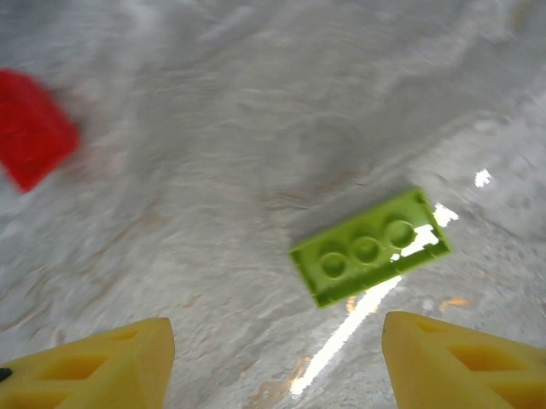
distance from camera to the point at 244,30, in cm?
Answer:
Maybe 14.9 centimetres.
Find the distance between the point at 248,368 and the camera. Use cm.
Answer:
Roughly 17.9 centimetres.
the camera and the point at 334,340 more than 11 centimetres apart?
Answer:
Yes
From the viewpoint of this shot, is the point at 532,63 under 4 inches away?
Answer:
No
